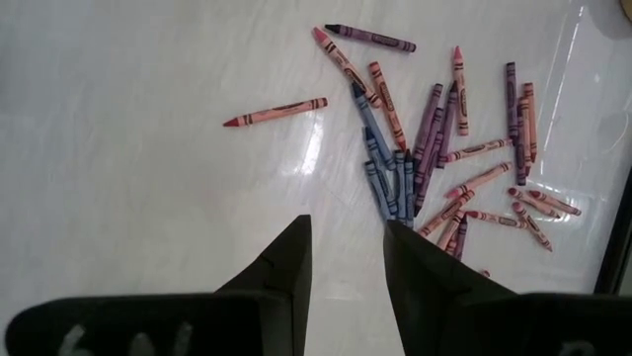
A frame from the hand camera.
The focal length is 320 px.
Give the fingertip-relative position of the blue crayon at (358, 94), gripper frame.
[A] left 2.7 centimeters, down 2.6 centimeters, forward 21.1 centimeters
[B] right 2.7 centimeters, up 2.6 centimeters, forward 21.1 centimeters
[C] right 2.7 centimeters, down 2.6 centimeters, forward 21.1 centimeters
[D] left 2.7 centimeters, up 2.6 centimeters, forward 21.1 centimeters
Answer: B
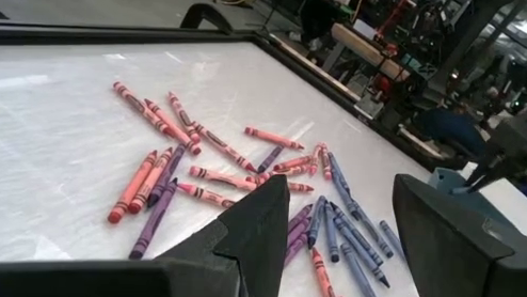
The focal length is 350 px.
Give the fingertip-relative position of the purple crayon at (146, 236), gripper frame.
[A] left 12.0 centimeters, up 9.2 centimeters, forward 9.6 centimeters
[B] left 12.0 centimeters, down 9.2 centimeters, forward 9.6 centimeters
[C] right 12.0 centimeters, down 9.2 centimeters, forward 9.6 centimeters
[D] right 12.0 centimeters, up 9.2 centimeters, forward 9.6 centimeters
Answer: B
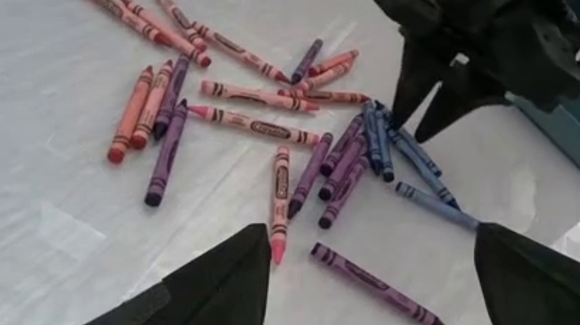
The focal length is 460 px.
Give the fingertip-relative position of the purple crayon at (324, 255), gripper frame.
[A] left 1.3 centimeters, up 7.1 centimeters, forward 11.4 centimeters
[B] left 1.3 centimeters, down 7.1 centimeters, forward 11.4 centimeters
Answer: B
